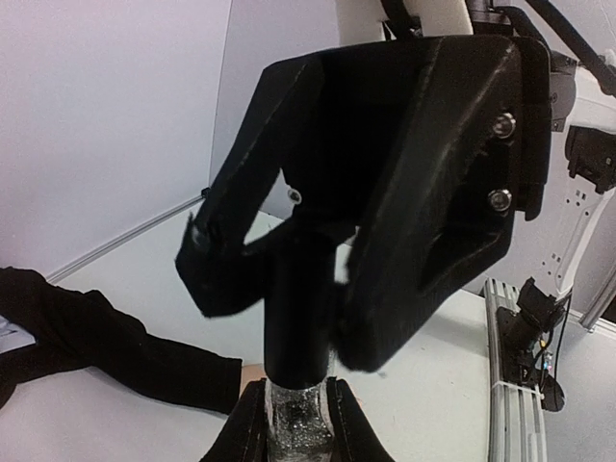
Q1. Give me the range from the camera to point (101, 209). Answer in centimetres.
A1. 56.1 centimetres

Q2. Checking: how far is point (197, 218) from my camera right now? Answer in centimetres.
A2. 6.9 centimetres

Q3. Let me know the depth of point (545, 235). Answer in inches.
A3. 22.5 inches

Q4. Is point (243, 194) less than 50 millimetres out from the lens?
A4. no

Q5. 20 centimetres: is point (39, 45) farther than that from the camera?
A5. yes

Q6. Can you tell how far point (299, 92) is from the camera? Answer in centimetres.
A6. 9.2 centimetres

